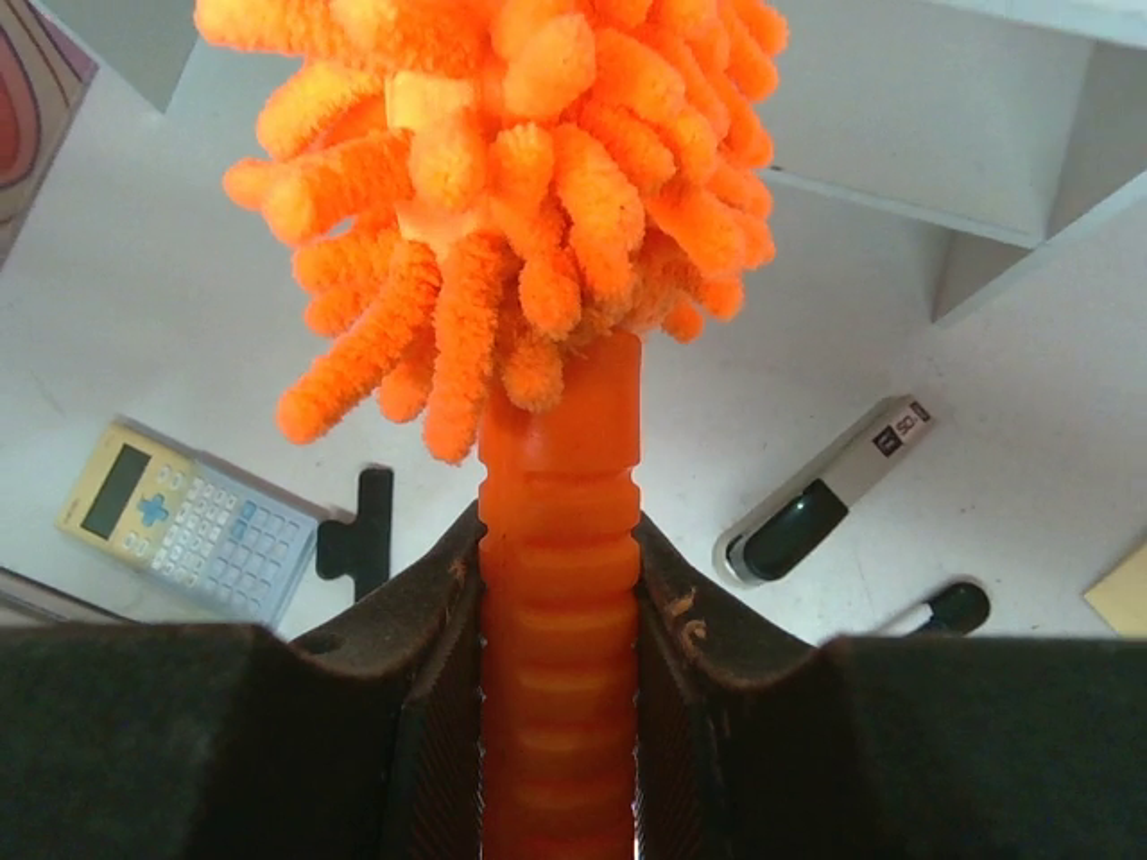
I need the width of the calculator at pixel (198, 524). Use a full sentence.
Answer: To grasp the calculator at pixel (198, 524), the gripper must open about 8 cm.
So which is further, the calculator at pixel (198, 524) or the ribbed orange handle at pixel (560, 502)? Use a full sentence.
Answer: Comparing the calculator at pixel (198, 524) with the ribbed orange handle at pixel (560, 502), the object at greater depth is the calculator.
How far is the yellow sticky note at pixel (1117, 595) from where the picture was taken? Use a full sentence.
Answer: The camera depth at the yellow sticky note at pixel (1117, 595) is 41 cm.
